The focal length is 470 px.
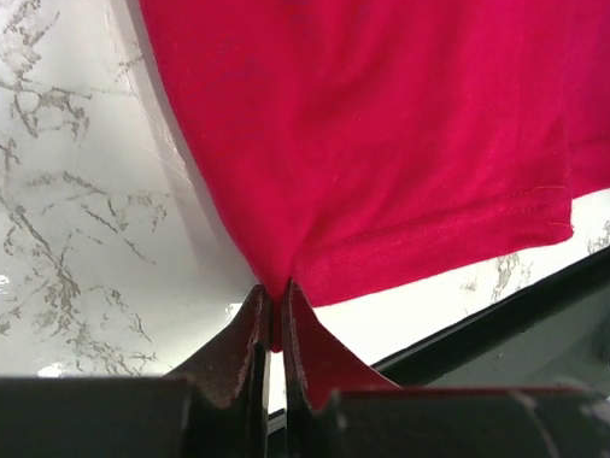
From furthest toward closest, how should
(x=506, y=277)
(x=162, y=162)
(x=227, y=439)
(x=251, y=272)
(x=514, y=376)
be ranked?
(x=514, y=376) > (x=506, y=277) > (x=251, y=272) > (x=162, y=162) > (x=227, y=439)

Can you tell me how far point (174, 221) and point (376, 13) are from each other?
79mm

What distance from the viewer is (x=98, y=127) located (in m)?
0.109

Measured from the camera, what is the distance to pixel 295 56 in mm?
124

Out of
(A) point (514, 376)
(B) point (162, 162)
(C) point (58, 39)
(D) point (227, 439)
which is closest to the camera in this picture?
(D) point (227, 439)

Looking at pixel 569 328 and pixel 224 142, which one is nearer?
pixel 224 142

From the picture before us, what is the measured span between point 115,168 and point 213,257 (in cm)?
3.9

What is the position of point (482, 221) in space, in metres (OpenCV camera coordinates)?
(0.065, -0.003, 0.176)

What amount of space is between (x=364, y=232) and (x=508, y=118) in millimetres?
65

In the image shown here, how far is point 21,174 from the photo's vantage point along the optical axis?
0.104 metres

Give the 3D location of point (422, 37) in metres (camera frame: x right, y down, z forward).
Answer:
(0.034, -0.055, 0.139)

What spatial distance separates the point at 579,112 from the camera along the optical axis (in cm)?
18.6

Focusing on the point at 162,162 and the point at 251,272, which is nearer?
the point at 162,162

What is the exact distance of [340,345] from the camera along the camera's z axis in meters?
0.096

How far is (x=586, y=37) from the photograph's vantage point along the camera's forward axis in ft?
0.565

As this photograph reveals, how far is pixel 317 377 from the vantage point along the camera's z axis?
0.078 meters

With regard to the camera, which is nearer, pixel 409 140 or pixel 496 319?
pixel 409 140

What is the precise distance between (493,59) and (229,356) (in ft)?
0.414

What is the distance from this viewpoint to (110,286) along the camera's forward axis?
0.414ft

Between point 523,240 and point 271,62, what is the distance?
0.125 metres

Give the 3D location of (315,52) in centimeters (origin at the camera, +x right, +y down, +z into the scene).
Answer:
(0.3, -4.7, 12.6)

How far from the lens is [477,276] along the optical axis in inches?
8.21

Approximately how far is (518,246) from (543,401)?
16.9 cm
